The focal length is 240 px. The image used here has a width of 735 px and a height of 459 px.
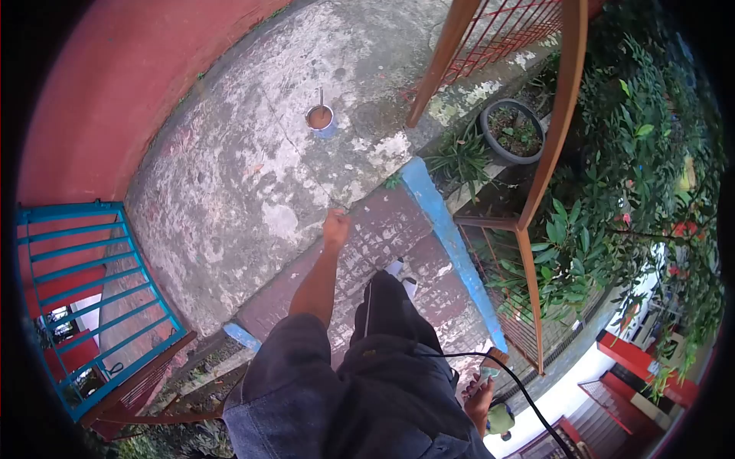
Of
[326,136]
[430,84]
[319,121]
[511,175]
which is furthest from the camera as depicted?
[511,175]

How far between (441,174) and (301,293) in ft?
4.57

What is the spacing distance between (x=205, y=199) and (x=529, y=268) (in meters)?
1.42

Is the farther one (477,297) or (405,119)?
(477,297)

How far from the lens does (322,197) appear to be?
36.60 inches

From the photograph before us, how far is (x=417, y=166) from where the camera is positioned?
108.1 cm

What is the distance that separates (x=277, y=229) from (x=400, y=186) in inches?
24.02

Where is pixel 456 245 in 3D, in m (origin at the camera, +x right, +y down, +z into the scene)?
(0.490, 0.108, 1.379)

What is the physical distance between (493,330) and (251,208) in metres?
2.30

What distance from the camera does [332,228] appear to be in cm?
67.3

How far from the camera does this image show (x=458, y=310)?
5.853 ft

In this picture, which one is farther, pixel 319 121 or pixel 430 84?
pixel 319 121

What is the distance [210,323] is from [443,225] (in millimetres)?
1421

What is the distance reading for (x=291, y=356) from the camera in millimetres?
200

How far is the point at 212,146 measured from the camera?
873 mm

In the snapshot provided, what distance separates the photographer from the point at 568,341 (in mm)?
2785

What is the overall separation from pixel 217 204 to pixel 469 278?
1621 mm

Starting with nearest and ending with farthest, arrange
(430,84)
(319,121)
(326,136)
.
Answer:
(430,84) → (319,121) → (326,136)

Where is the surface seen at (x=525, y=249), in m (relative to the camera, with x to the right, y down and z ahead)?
(0.503, 0.073, 0.680)

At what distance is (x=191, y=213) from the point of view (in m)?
0.92

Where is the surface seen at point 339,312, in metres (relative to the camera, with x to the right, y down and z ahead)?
(-0.241, 0.550, 1.454)

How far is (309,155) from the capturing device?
90.8 cm
